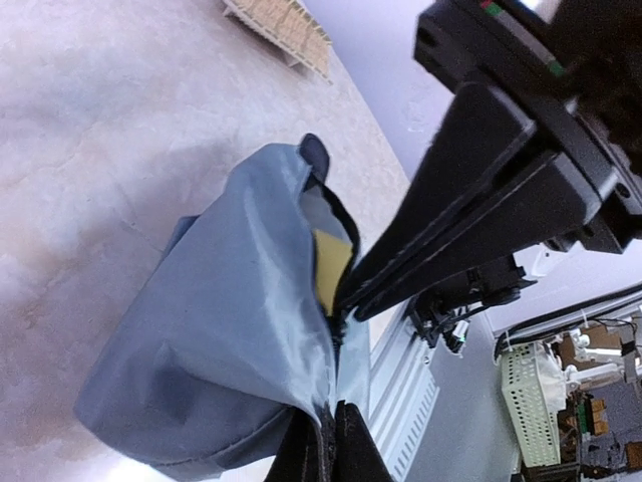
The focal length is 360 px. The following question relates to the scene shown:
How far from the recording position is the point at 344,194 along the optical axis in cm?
40.9

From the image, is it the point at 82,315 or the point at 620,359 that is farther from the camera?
the point at 620,359

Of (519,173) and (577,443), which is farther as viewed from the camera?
(577,443)

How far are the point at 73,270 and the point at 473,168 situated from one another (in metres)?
0.193

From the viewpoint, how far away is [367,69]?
0.635m

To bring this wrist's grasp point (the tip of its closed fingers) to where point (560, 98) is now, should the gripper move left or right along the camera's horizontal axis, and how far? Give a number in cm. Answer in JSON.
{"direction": "right", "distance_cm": 5.3}

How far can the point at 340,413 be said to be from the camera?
84mm

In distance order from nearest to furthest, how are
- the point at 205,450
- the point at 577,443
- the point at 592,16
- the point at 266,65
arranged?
the point at 592,16, the point at 205,450, the point at 266,65, the point at 577,443

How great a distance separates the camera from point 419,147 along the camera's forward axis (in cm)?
65.3

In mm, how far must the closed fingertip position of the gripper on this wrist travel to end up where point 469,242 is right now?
63

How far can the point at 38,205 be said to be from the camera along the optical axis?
15.3cm

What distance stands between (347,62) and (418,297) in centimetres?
47.9

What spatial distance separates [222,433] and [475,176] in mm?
97

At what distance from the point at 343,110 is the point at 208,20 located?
0.782 ft

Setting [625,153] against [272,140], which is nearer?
[625,153]

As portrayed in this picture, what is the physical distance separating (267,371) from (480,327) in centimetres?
66.4

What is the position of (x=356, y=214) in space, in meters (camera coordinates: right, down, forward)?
(0.040, -0.032, 0.414)

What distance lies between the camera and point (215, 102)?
29.3 cm

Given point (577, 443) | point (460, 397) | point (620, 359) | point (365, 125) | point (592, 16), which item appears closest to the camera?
point (592, 16)

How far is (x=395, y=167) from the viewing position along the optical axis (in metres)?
0.579

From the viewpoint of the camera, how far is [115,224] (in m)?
0.189

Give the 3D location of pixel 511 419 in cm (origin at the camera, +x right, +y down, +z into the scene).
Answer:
(40.8, 38.3, 62.5)

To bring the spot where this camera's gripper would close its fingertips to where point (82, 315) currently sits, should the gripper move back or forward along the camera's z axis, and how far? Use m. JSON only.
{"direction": "forward", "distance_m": 0.062}

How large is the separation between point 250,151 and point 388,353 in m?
0.250

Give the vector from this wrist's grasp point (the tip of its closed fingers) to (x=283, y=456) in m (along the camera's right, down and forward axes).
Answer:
(-0.010, -0.005, -0.028)

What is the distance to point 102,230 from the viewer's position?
0.181m

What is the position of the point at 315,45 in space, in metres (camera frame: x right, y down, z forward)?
(-0.010, -0.281, 0.457)
